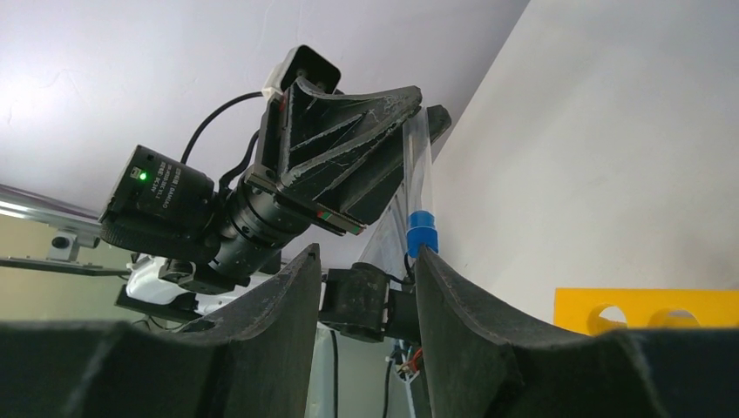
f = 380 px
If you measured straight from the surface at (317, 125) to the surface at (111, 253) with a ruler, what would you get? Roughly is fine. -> approx. 71 centimeters
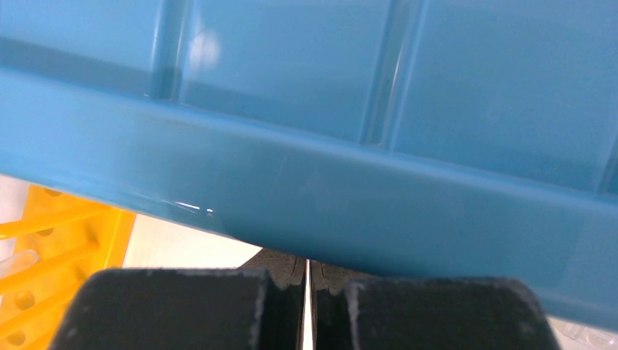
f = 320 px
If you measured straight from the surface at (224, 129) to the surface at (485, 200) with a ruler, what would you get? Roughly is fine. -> approx. 7 centimeters
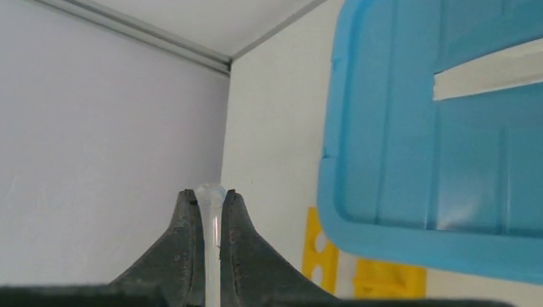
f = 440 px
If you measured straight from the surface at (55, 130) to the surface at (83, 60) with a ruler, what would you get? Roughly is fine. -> approx. 14 centimeters
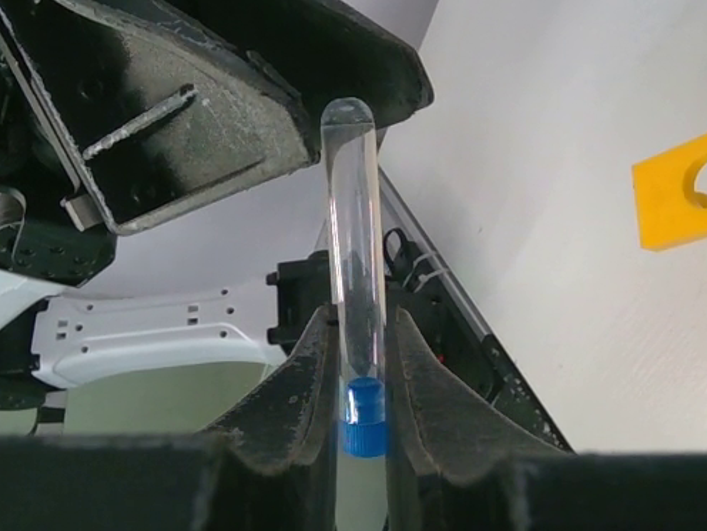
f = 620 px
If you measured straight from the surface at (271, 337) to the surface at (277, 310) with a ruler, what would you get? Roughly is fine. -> approx. 2 centimeters
